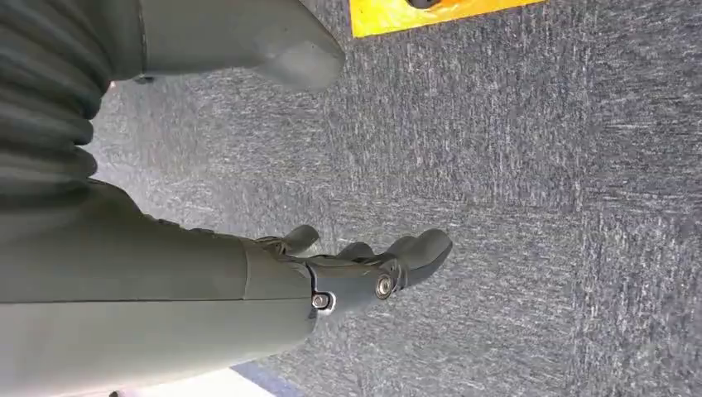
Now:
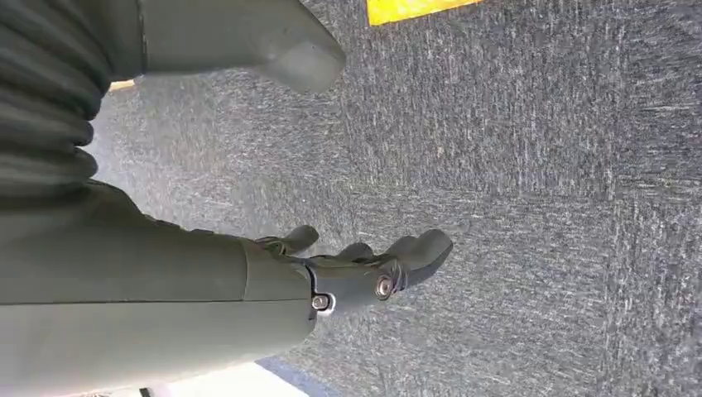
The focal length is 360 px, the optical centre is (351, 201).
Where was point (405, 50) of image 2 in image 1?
[386, 63]
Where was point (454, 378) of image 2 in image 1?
[430, 384]
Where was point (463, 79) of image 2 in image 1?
[441, 92]
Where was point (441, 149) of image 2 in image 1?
[420, 159]
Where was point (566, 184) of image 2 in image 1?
[538, 195]
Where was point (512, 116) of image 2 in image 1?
[488, 129]
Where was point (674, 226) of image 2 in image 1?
[635, 236]
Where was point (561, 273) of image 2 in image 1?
[533, 281]
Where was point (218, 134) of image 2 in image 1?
[199, 138]
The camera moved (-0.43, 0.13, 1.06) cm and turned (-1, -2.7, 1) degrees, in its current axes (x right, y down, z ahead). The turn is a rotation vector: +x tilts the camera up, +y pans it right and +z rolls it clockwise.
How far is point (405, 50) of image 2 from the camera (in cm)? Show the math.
Same point in image 1: (386, 63)
Lens distortion: small
Without the rotation = (386, 63) rotated by (1, 2.7, -1) degrees = (401, 54)
Parallax in x = 401 − 405 = -4 px, too small to triangulate
Estimated depth ≈ 63.4 cm
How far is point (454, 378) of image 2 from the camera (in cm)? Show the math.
Same point in image 1: (430, 384)
Lens distortion: small
Without the rotation = (430, 384) rotated by (1, 2.7, -1) degrees = (450, 377)
Parallax in x = 450 − 454 = -4 px, too small to triangulate
Estimated depth ≈ 81.3 cm
